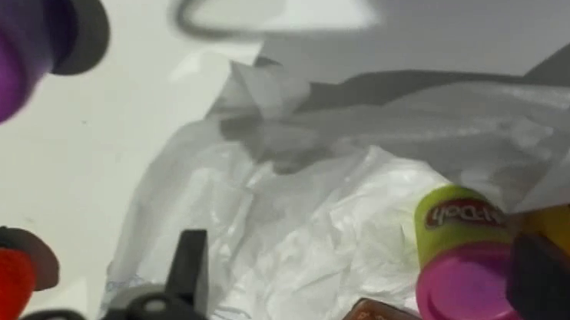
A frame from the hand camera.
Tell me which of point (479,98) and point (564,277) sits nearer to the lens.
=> Point (564,277).
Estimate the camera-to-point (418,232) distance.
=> 25.9 cm.
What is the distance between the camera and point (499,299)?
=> 23.4 cm.
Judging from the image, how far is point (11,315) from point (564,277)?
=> 25.6 cm.
